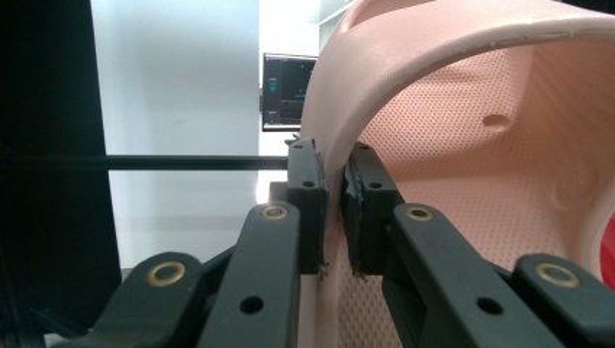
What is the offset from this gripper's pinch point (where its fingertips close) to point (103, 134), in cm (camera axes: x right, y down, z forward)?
(-62.1, -12.2, 82.5)

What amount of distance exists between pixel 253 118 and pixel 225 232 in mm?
632

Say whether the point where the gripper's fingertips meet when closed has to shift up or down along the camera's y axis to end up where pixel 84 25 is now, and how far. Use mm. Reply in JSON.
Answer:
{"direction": "up", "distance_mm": 412}

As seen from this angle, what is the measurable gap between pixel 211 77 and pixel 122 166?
0.648 metres

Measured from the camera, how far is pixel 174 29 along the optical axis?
133.3 cm

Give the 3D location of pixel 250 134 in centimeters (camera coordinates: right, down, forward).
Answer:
(-28.0, -19.6, 153.9)

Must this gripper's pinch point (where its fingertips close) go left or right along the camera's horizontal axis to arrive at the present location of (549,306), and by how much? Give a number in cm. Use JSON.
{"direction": "right", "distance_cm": 3.3}

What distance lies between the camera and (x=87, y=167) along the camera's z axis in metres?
0.923

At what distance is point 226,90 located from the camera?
4.778 feet

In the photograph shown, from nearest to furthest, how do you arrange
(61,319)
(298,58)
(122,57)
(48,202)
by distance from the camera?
(48,202) < (61,319) < (122,57) < (298,58)

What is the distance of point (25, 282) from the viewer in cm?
99.5

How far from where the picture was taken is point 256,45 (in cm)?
142.9

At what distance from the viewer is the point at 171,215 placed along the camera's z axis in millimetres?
1592

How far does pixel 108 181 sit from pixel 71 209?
0.459 ft

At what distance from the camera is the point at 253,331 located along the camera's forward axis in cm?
4.8

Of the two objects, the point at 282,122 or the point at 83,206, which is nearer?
the point at 83,206

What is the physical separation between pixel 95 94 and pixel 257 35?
755mm

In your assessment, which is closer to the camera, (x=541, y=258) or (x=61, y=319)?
(x=541, y=258)

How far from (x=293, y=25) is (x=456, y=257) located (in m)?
4.375

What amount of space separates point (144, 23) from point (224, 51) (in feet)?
1.089

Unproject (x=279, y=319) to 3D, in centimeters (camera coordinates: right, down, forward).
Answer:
(-0.5, 2.3, 5.0)

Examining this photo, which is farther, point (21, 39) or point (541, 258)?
point (21, 39)

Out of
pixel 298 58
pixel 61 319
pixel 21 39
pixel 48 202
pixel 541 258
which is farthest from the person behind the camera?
pixel 298 58

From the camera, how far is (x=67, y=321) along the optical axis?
1073mm

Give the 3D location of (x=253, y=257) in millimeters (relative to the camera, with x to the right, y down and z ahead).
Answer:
(-11, 17, 63)

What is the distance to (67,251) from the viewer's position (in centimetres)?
100.7

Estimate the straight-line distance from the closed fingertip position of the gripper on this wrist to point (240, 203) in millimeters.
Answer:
1592
